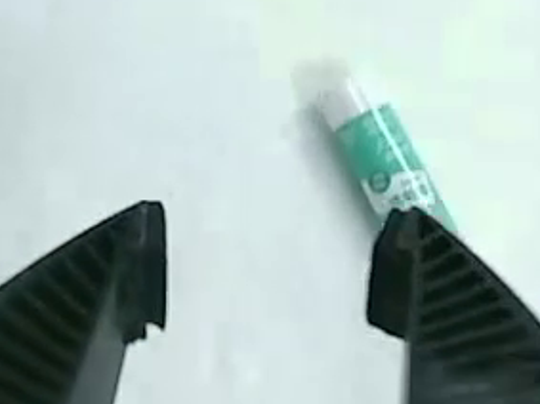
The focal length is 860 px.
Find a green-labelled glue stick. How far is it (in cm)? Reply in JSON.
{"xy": [378, 151], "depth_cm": 26.9}
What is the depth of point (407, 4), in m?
0.302
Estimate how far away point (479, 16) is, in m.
0.305
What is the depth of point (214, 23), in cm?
28.9
